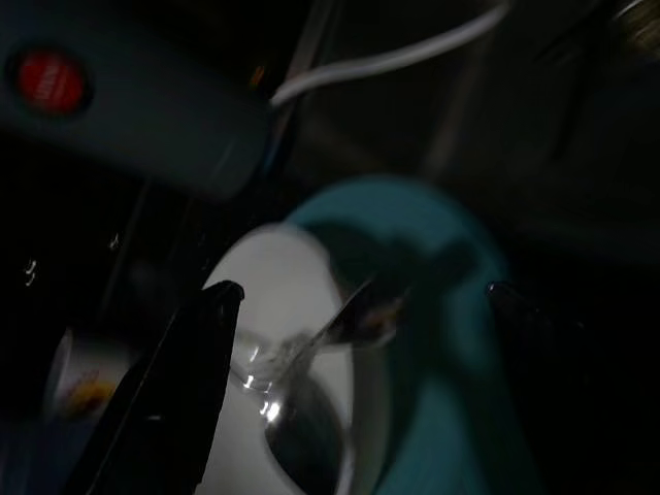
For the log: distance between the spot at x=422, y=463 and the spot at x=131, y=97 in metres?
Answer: 0.296 m.
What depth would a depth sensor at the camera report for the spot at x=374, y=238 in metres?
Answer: 0.203 m.
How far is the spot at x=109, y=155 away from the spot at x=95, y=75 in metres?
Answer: 0.054 m.
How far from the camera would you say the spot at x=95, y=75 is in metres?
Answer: 0.285 m.
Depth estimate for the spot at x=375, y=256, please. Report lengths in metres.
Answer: 0.199 m.
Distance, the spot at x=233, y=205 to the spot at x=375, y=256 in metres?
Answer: 0.224 m.
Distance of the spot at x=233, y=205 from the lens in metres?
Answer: 0.389 m.
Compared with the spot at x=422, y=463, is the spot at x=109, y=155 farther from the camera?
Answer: Yes.
